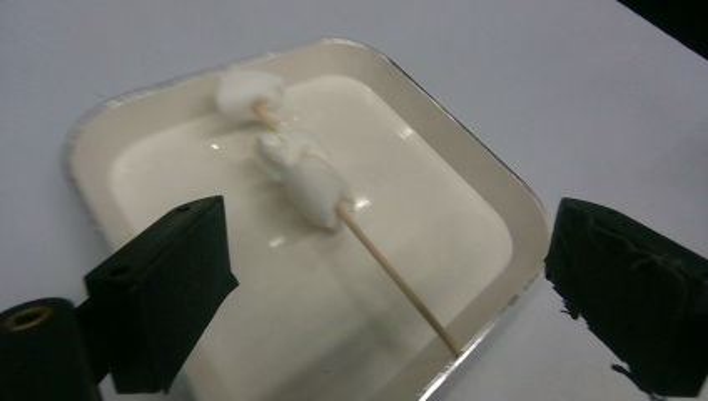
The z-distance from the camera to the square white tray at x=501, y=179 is 16.6 cm.
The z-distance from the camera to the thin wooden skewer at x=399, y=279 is 14.2 cm.
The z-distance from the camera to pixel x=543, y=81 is 24.9 cm.
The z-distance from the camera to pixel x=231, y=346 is 11.8 cm.
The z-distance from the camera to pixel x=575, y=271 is 7.9 cm.
